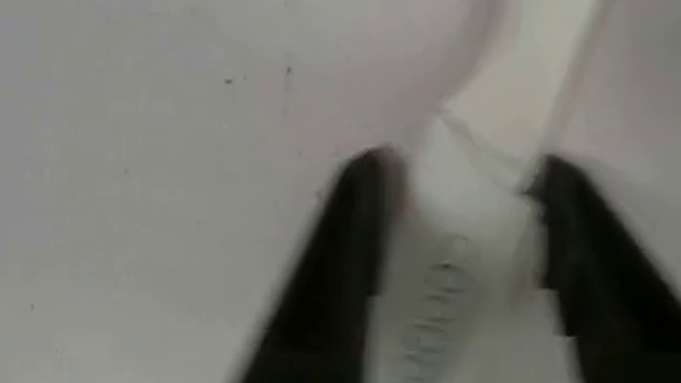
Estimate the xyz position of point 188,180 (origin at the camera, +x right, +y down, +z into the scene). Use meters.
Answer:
(-0.033, -0.002, 0.135)

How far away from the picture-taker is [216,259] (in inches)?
5.47

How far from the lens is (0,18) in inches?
5.27

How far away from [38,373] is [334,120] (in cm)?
10.0

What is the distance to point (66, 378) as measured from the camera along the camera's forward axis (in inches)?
6.14

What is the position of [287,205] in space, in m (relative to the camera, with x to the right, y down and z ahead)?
(-0.012, 0.003, 0.133)

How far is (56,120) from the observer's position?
0.449 ft

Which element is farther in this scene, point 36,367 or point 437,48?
point 36,367

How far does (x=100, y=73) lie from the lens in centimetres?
13.2

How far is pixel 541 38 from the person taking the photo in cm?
10.3

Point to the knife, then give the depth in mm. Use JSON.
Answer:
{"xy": [528, 52], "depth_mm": 104}

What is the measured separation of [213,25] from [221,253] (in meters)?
0.050

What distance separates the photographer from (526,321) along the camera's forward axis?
0.125m

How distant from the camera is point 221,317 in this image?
14.3cm

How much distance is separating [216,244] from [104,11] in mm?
55

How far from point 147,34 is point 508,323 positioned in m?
0.099
